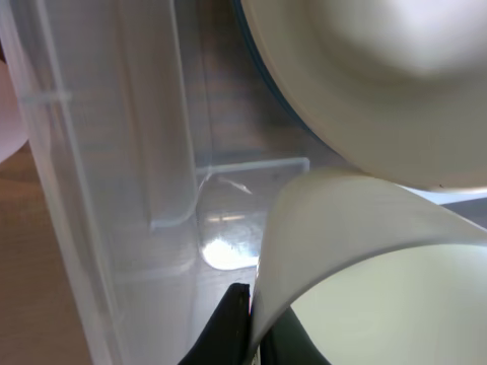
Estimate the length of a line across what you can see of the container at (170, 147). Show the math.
Real span ~ 15.3 cm
Opposite edges: (46, 192), (292, 122)
Apparent span = sqrt((292 - 46)**2 + (192 - 122)**2) = 256 px
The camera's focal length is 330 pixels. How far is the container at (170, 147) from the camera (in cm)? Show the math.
Depth = focal length * real span / apparent span = 330 * 15.3 / 256 = 19.7 cm
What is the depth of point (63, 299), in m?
0.217
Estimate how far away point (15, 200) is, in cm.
19.4
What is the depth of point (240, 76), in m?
0.189
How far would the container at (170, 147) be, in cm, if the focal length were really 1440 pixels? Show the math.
Depth = focal length * real span / apparent span = 1440 * 15.3 / 256 = 86.1 cm
